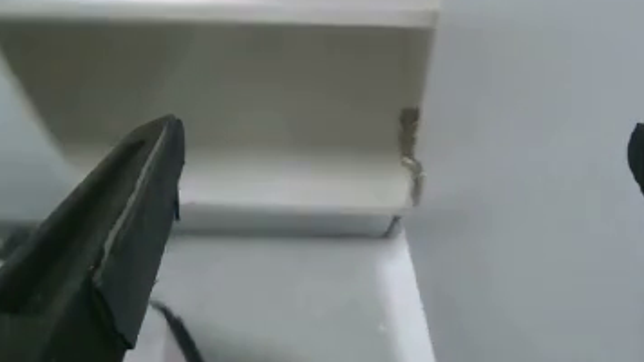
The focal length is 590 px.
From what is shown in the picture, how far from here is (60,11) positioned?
0.489 m

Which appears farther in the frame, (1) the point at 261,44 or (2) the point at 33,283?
(1) the point at 261,44

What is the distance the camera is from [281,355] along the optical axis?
0.717 meters

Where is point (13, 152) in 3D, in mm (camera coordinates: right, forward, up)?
(-320, 640, 30)

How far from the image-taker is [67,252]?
9.1 cm

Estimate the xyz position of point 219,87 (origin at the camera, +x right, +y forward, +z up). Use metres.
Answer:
(-0.128, 0.759, 0.119)

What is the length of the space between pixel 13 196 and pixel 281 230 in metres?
0.321

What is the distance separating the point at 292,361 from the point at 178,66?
1.308ft

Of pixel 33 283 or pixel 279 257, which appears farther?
pixel 279 257

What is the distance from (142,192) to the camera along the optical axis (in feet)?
0.345

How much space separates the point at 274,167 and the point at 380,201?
0.433ft

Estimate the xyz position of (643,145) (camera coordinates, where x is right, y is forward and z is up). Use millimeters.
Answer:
(66, 116, 7)

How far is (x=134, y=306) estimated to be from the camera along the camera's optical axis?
10.1 cm

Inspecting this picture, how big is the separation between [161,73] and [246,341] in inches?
13.96

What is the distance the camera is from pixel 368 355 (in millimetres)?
712

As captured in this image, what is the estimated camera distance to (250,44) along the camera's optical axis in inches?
31.24

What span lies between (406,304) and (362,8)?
0.406m

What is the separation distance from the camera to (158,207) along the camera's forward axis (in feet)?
0.374

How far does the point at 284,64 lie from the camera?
0.774 m
